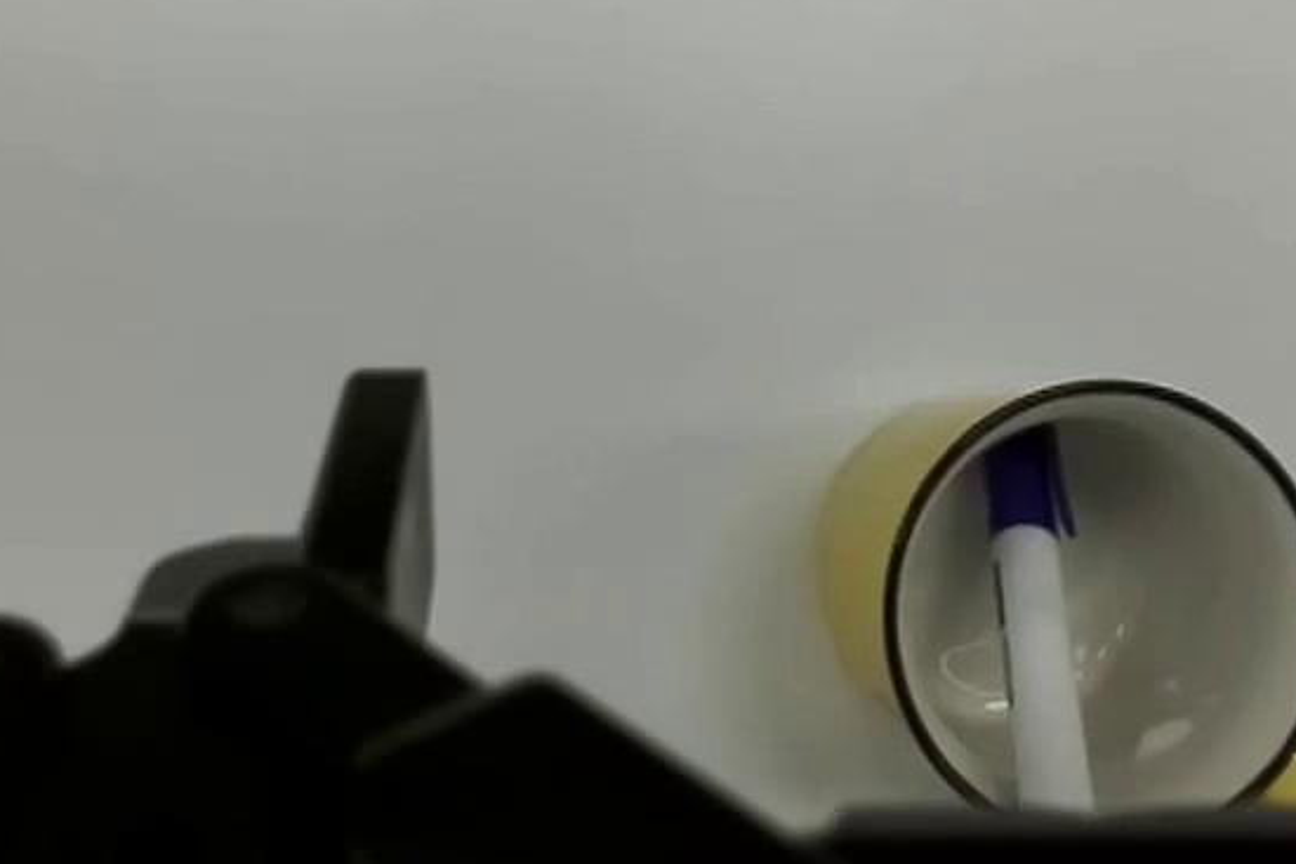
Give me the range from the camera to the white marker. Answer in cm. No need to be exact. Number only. 40
